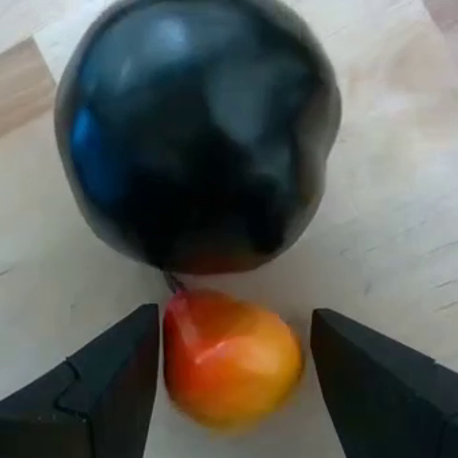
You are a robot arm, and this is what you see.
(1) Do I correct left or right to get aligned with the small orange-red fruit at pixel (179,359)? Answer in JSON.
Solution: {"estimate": "left"}
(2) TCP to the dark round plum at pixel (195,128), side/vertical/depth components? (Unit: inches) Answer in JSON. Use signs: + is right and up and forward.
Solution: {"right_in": -0.4, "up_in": 1.9, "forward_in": -1.0}
